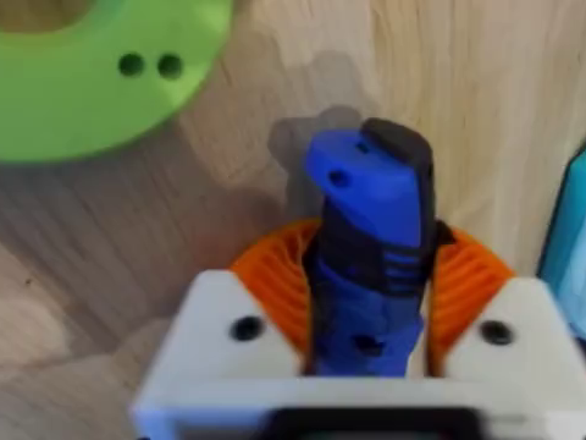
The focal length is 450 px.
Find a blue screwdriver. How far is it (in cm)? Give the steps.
Location: (368, 208)
Edge pixels: (310, 249), (435, 246)
Apparent span = √((435 − 310)² + (249 − 246)²) = 125 px
Real span ≈ 4.7 cm
Depth = focal length × real span / apparent span = 450 × 4.7 / 125 = 16.9 cm
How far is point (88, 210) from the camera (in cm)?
12.8
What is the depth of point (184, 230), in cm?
15.2
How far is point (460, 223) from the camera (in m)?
0.288
